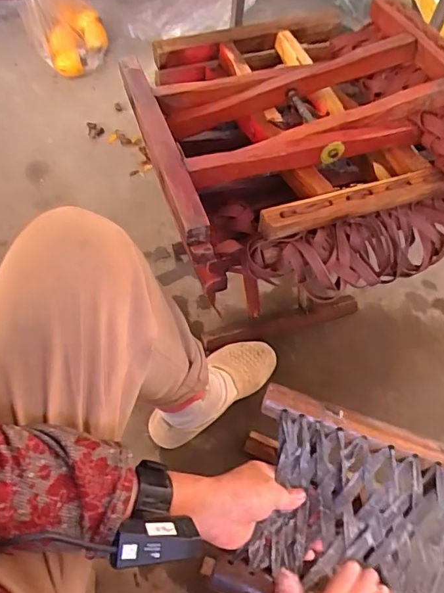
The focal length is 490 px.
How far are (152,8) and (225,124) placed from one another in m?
0.935

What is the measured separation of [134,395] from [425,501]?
0.323m

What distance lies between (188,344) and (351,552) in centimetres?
29.7

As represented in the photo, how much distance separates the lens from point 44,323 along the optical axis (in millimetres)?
402

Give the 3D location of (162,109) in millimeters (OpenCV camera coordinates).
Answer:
(-73, -228, 599)

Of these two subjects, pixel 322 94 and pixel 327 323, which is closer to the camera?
pixel 322 94

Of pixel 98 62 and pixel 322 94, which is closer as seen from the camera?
pixel 322 94

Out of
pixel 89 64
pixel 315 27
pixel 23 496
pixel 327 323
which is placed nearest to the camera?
pixel 23 496

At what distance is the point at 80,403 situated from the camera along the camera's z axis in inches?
16.99

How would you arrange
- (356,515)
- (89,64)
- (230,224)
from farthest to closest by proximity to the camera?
1. (89,64)
2. (230,224)
3. (356,515)

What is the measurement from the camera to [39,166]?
1084 mm

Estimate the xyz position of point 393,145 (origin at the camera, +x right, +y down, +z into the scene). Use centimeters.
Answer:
(20.1, -17.7, 58.4)

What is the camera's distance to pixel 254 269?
527 millimetres

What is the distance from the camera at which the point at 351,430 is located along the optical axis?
0.542 meters

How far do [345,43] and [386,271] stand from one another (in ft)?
1.101

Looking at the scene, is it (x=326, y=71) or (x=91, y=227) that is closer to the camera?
(x=91, y=227)

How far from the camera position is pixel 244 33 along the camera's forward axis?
2.369 ft

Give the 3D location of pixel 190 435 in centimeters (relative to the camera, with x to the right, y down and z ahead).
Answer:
(-4.8, 21.0, 74.4)

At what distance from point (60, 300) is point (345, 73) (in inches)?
17.99

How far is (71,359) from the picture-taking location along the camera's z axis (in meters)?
0.417

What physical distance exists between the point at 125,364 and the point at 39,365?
0.077 metres

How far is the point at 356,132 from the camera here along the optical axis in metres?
0.555

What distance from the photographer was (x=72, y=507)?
15.28 inches
